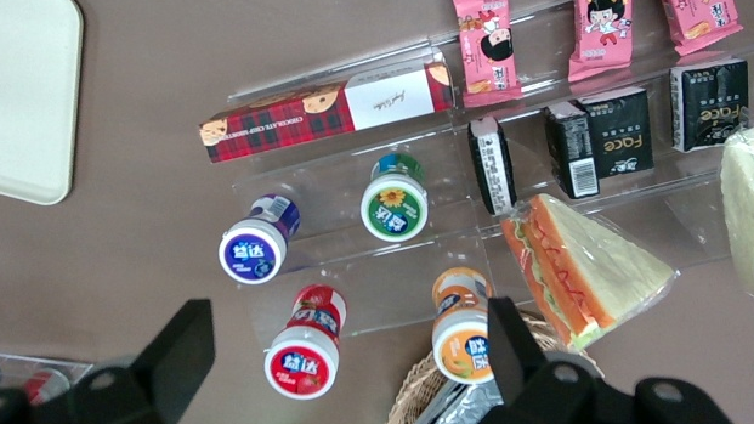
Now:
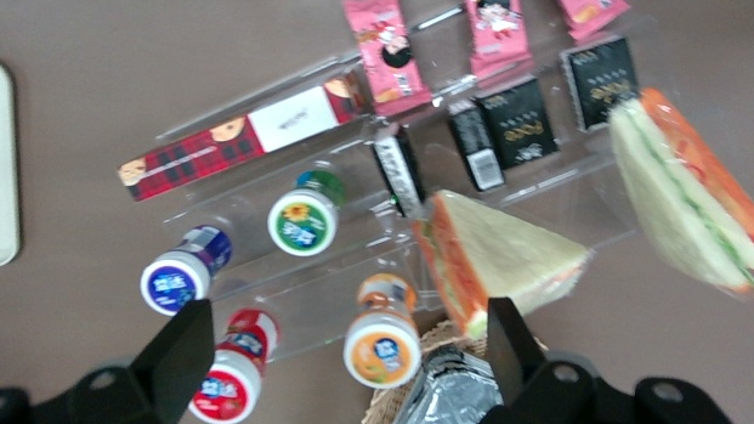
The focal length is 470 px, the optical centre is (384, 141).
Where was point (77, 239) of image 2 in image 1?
[129, 189]
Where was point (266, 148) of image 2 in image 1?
[356, 126]
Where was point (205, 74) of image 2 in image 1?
[285, 38]
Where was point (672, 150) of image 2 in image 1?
out of view
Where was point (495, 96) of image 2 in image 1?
[601, 104]
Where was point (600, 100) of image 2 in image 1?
[707, 122]
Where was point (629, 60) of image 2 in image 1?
[746, 85]
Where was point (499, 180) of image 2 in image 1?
[594, 190]
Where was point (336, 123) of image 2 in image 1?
[433, 110]
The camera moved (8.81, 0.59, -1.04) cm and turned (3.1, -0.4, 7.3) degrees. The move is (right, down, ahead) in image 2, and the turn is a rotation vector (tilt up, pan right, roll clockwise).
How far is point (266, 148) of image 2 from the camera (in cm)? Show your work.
Same point in image 1: (356, 126)
Lens distortion: small
Without the rotation = (356, 126) rotated by (-3.1, 0.4, -7.3) degrees = (359, 155)
Shift in x = 359 - 266 = 93 px
Pixels from centre = 359 - 384 = -25 px
Depth = (focal length × move right - pixels from centre × move ahead) / shift = (470 × 8.81 - (-25) × (-1.04)) / 93 = (4140.7 - 26) / 93 = 4114.7 / 93 = 44.2 cm
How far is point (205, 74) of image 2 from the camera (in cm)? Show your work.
Same point in image 1: (285, 38)
Lens distortion: small
Without the rotation = (285, 38) rotated by (-3.1, 0.4, -7.3) degrees = (279, 77)
Shift in x = 279 - 205 = 74 px
Pixels from centre = 279 - 384 = -105 px
Depth = (focal length × move right - pixels from centre × move ahead) / shift = (470 × 8.81 - (-105) × (-1.04)) / 74 = (4140.7 - 109.2) / 74 = 4031.5 / 74 = 54.5 cm
